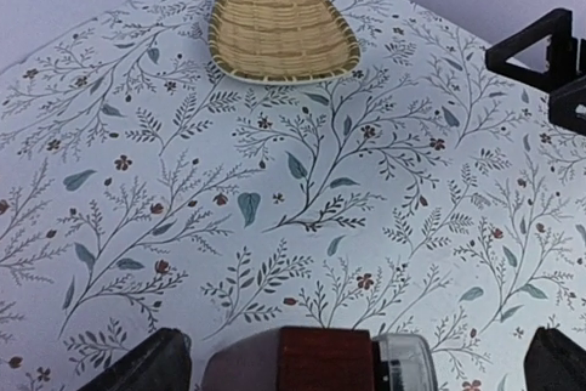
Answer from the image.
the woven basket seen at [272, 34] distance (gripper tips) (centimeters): 44.6
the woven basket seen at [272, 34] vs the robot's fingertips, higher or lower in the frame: higher
